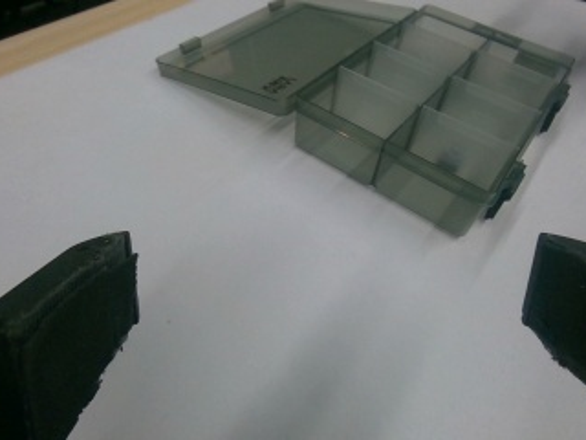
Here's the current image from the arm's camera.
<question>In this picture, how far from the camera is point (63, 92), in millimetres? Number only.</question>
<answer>304</answer>
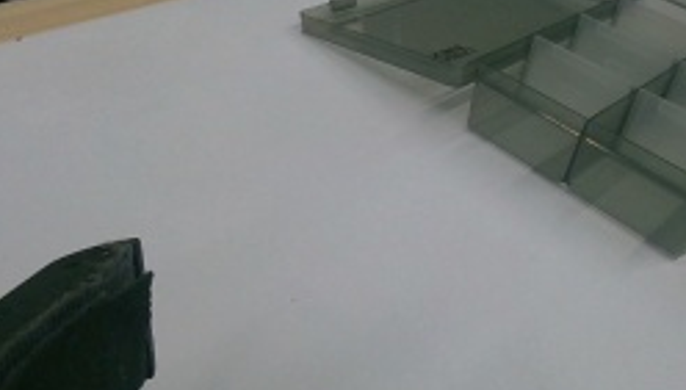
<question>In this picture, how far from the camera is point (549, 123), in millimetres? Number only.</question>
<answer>277</answer>
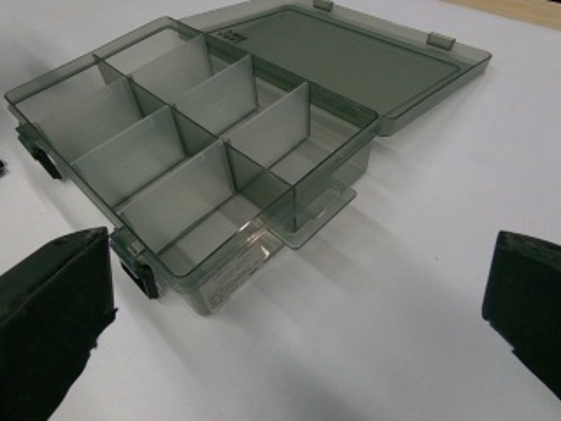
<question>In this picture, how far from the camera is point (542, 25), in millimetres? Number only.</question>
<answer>315</answer>
